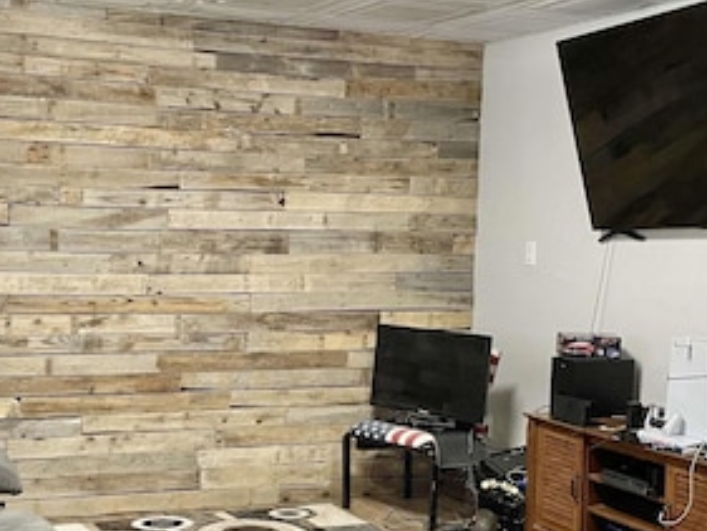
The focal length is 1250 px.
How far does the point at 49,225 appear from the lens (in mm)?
5785

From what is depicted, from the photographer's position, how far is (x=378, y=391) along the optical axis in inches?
251

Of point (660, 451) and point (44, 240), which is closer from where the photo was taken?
point (660, 451)

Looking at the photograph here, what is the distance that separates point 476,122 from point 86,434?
2.65 m

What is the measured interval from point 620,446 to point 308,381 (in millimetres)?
1903

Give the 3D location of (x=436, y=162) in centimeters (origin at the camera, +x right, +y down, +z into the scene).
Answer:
(44, -54, 670)

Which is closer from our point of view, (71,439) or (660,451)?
(660,451)

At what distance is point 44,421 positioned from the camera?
19.0 ft

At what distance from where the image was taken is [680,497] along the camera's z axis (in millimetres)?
4766

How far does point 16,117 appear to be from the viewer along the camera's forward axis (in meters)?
5.70

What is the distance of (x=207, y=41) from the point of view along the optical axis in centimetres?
607

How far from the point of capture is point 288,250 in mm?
6337

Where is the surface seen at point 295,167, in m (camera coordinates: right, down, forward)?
(-0.29, -0.49, 6.33)

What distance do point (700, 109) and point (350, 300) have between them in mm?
2184

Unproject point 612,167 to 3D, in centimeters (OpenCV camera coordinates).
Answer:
(113, -43, 556)

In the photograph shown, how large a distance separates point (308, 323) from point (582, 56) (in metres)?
1.93

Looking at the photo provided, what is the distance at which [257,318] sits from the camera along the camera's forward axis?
6279 millimetres

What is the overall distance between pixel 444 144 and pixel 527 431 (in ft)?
5.55

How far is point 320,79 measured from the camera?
6.35 meters

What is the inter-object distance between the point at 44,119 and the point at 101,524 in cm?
190
